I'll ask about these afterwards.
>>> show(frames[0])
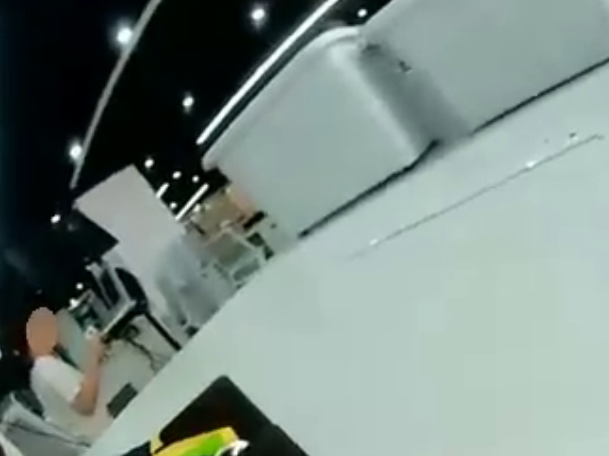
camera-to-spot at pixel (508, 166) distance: 34.7 centimeters
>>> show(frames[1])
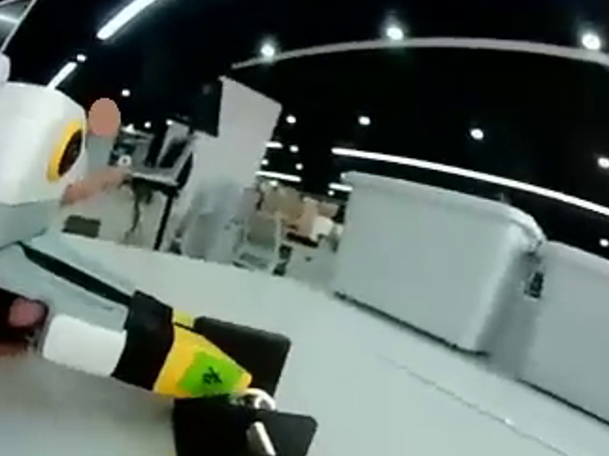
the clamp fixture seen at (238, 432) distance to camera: 13.4 centimeters
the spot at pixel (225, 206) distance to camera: 381.2 centimeters
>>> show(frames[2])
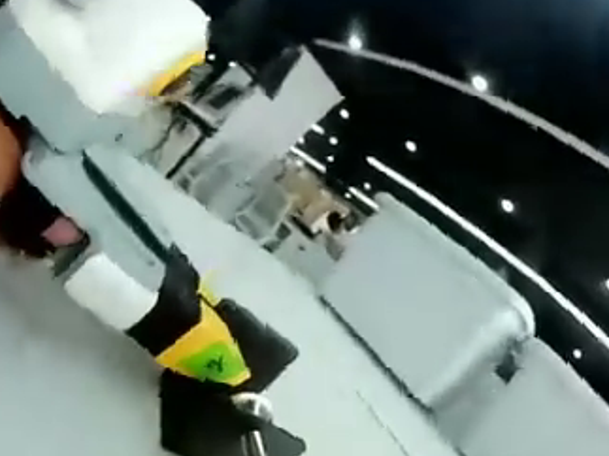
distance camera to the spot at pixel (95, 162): 14.1 centimeters
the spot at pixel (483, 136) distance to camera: 380.7 centimeters
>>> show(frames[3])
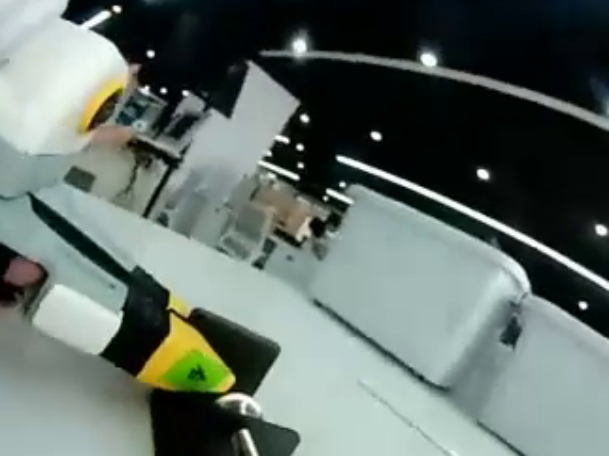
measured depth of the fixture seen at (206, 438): 12.7 centimeters
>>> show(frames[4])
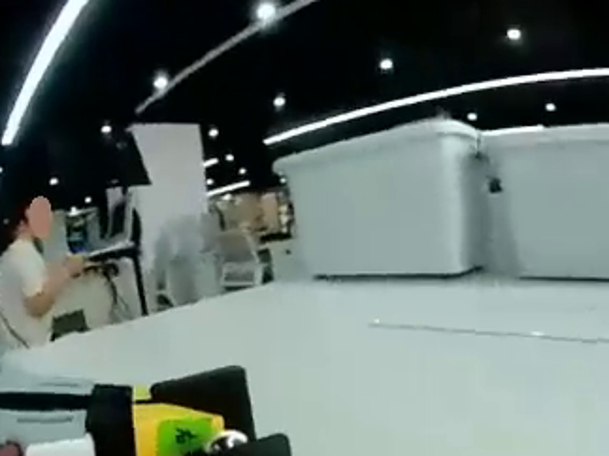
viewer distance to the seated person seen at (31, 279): 125.8 centimeters
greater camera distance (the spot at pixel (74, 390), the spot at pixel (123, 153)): the spot at pixel (123, 153)
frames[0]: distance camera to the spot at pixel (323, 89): 67.5 centimeters
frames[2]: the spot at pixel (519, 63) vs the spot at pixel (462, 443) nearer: the spot at pixel (462, 443)
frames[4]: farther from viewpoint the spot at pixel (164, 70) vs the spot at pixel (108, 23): the spot at pixel (164, 70)
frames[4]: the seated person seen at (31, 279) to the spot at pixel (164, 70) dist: 320.4 centimeters
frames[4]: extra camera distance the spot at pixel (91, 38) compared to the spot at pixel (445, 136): 228.8 centimeters
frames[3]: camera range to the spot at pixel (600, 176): 297.0 centimeters
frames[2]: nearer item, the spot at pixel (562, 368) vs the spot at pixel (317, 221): the spot at pixel (562, 368)
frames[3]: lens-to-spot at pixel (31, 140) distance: 10.3 centimeters
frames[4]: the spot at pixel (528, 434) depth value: 16.7 centimeters
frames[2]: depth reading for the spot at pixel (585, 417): 47.5 centimeters
